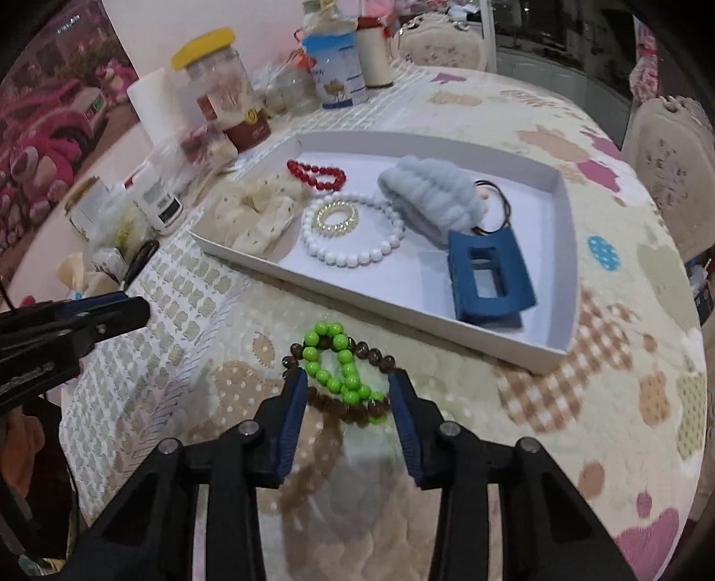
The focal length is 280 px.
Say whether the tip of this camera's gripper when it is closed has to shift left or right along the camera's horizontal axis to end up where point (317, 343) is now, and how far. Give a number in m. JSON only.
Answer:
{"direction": "left", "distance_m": 0.019}

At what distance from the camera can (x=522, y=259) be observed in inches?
5.64

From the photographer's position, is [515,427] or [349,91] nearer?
[515,427]

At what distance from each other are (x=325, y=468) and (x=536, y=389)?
0.449 feet

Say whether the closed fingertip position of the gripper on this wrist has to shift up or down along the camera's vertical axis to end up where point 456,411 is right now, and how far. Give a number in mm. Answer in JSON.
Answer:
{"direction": "down", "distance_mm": 25}

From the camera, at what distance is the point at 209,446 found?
0.067m

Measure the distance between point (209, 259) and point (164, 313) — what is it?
7.6 centimetres

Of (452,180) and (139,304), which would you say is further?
(452,180)

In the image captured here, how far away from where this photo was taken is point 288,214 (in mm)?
225

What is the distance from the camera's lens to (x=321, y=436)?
151 mm

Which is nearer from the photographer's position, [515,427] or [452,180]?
[515,427]

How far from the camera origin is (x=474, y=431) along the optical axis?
132 mm

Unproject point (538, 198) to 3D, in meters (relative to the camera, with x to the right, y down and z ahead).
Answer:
(0.196, -0.109, 0.211)

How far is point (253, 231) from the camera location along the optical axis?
0.736 ft

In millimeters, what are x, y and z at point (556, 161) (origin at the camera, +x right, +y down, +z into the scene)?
(278, -190, 242)

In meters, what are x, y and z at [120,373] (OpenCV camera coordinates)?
(-0.240, 0.073, 0.212)

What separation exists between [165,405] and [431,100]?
0.615m

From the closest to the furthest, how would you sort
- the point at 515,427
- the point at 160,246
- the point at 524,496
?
1. the point at 524,496
2. the point at 515,427
3. the point at 160,246

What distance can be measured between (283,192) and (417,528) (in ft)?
0.940

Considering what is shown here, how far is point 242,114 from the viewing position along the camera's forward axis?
37.4cm

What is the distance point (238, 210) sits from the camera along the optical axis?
240mm

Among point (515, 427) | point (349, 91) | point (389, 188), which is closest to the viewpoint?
point (515, 427)

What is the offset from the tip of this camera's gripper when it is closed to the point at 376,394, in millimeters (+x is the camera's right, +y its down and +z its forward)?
(17, 15, 24)

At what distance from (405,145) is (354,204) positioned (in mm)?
110

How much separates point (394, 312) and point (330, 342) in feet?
0.152

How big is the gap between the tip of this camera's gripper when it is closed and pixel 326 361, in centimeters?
4.7

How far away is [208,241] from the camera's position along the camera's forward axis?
0.746ft
